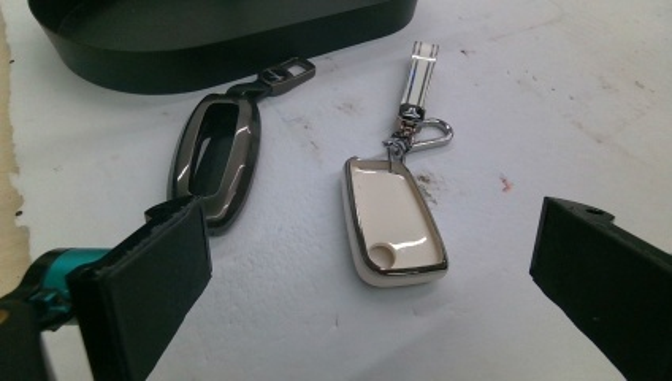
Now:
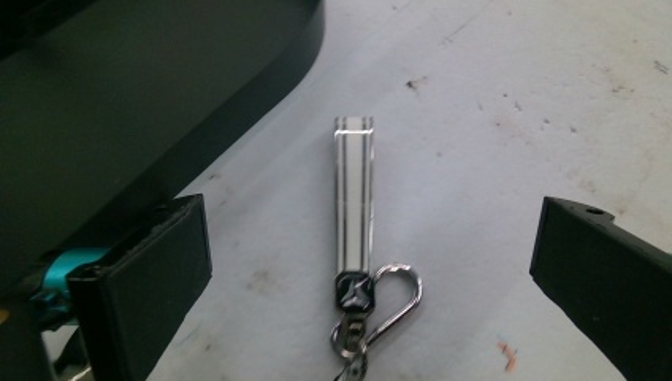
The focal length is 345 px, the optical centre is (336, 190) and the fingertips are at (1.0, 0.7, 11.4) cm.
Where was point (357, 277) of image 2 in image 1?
[414, 107]
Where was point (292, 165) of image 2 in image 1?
[380, 65]
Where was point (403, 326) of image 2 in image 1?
[435, 151]
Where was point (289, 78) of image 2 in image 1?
[387, 26]
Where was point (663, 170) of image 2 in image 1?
[633, 130]
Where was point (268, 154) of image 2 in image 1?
[365, 58]
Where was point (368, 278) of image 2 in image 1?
[420, 112]
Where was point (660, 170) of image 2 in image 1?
[630, 130]
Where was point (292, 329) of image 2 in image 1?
[361, 135]
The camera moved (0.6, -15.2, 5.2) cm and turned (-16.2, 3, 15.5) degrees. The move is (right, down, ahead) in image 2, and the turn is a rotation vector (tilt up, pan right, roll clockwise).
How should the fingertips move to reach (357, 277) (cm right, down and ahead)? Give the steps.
Match in image 1: (414, 107)
Lens distortion: small
Without the rotation = (414, 107) rotated by (16.2, -3, -15.5) degrees = (362, -23)
Shift in y = -23 - 277 = -300 px
Pixels from centre = -23 - 190 = -213 px
Depth = (focal length * move down - pixels from centre * move ahead) / shift = (345 * (-15.2) - (-213) * 5.2) / (-300) = (-5244 - (-1107.6)) / (-300) = -4136.4 / (-300) = 13.8 cm
Right of the camera = (x - centre x) * depth / focal length = (357 - 336) * 13.8 / 345 = 0.8 cm
Down from the camera = (y - centre y) * depth / focal length = (277 - 190) * 13.8 / 345 = 3.5 cm
Offset = (right, down, depth) - fingertips = (0.8, 3.5, 13.8) - (1.0, 0.7, 11.4) = (-0.2, 2.8, 2.4) cm
Would closing now pinch that exact spot? no
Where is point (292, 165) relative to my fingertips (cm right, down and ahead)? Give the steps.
Match in image 1: (380, 65)
Lens distortion: small
Without the rotation = (380, 65) rotated by (16.2, -3, -15.5) degrees = (312, -66)
Shift in y = -66 - 165 = -231 px
Pixels from centre = -66 - 190 = -256 px
Depth = (focal length * move down - pixels from centre * move ahead) / shift = (345 * (-15.2) - (-256) * 5.2) / (-231) = (-5244 - (-1331.2)) / (-231) = -3912.8 / (-231) = 16.9 cm
Right of the camera = (x - centre x) * depth / focal length = (292 - 336) * 16.9 / 345 = -2.2 cm
Down from the camera = (y - centre y) * depth / focal length = (165 - 190) * 16.9 / 345 = -1.2 cm
Offset = (right, down, depth) - fingertips = (-2.2, -1.2, 16.9) - (1.0, 0.7, 11.4) = (-3.2, -1.9, 5.5) cm
Would closing now pinch that exact spot? no
